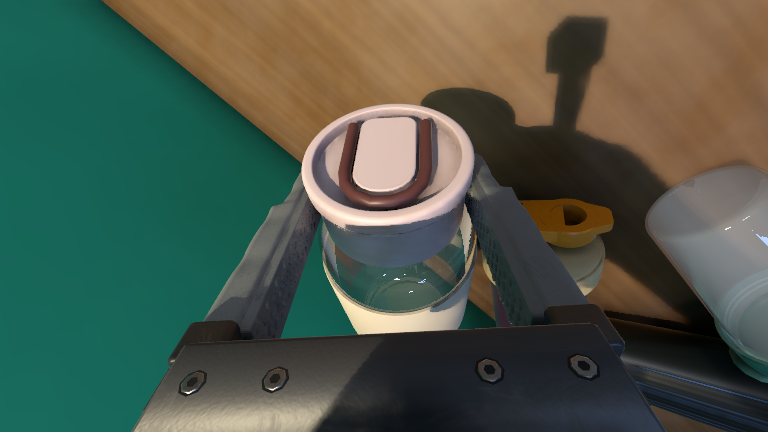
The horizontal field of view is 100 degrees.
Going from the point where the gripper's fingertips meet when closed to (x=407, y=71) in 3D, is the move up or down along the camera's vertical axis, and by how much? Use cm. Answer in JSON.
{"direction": "up", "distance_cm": 9.5}

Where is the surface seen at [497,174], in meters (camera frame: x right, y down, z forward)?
(0.101, -0.037, 0.290)

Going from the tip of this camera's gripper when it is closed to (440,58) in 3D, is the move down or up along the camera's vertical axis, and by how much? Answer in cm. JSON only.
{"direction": "up", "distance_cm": 9.9}

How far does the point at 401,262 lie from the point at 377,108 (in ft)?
0.236

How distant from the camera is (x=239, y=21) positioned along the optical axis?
28.1cm

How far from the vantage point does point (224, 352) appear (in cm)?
6.3

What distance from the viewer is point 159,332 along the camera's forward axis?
212 mm

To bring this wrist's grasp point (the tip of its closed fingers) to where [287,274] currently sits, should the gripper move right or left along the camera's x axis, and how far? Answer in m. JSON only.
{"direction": "left", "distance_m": 0.035}

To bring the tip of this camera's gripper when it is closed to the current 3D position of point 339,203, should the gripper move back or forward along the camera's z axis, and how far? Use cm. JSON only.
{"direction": "back", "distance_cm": 4.9}

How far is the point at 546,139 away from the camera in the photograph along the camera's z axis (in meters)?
0.259

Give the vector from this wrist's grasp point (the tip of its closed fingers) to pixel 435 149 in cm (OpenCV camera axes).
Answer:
(1.8, -0.7, -2.9)

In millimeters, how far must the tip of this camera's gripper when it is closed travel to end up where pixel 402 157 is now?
38

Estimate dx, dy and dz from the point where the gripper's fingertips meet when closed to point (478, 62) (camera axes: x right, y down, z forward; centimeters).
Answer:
(6.6, -9.3, 7.4)

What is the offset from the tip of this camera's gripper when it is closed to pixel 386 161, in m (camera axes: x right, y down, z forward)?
(-0.002, -0.001, -0.038)

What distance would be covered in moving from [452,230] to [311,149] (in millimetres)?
69

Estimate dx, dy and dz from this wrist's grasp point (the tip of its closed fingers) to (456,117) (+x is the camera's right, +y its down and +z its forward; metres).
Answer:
(0.057, -0.061, 0.104)

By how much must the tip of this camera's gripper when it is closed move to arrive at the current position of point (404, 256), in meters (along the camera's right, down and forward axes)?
(0.005, 0.037, -0.034)

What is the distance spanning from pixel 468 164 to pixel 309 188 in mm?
61

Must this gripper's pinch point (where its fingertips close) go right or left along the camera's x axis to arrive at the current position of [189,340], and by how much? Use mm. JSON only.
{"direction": "left", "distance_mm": 49}

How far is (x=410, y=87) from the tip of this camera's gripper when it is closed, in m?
0.133
